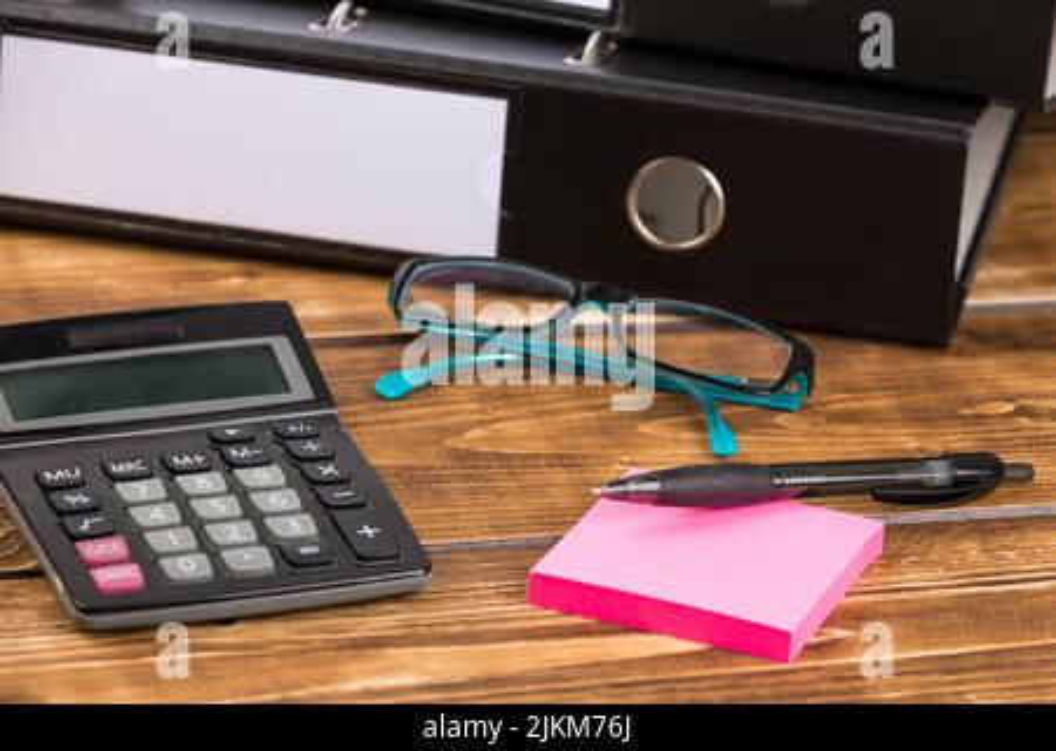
The z-distance from the camera to the binder metal ring at (702, 212) is 114 centimetres.
The distance from the camera to the teal eyeglasses at (569, 348) is 111 centimetres.
The range from the camera to the pen clip at (937, 494) is 103 centimetres.
